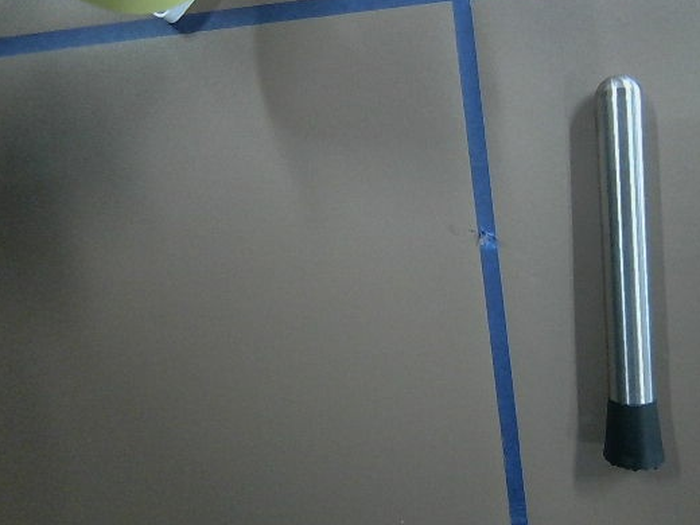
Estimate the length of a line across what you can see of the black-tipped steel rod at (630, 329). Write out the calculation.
Real size ≈ 20.9 cm
Endpoints: (625, 77), (633, 470)
Size in the image = √((633 - 625)² + (470 - 77)²) = 393 px
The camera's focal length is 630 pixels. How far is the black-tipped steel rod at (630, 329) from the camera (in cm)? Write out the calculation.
Depth = focal length · real size / size in the image = 630 · 20.9 / 393 = 33.5 cm
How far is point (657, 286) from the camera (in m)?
0.35
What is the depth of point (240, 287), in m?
0.35
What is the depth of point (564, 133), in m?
0.34
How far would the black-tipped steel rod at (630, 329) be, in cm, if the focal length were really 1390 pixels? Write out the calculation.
Depth = focal length · real size / size in the image = 1390 · 20.9 / 393 = 73.9 cm
